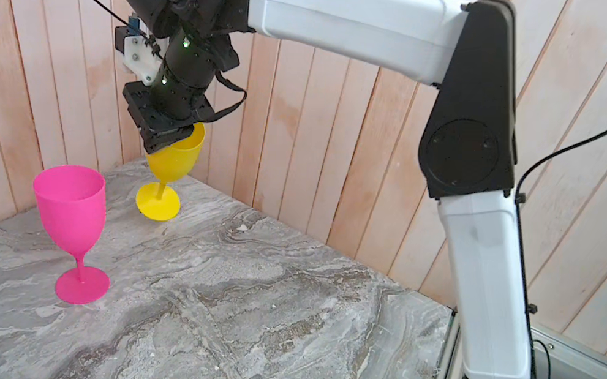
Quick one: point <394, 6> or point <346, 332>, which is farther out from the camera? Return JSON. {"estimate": "point <346, 332>"}
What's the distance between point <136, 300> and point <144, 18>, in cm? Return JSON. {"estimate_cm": 35.3}
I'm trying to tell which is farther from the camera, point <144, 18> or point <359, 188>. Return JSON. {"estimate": "point <359, 188>"}
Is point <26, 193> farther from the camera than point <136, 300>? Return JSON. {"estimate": true}
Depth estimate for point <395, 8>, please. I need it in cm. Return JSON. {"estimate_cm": 36.0}
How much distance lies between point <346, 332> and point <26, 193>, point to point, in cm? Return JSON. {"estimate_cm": 60.8}
